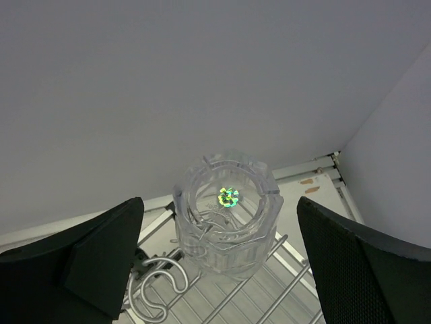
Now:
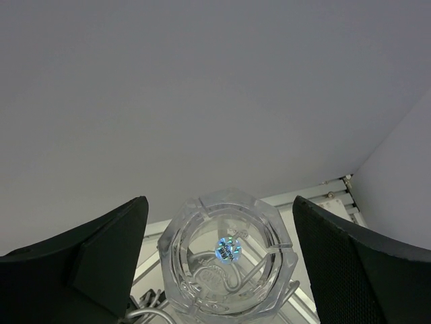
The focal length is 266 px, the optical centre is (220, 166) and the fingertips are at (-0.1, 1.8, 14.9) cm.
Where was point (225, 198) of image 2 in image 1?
[225, 157]
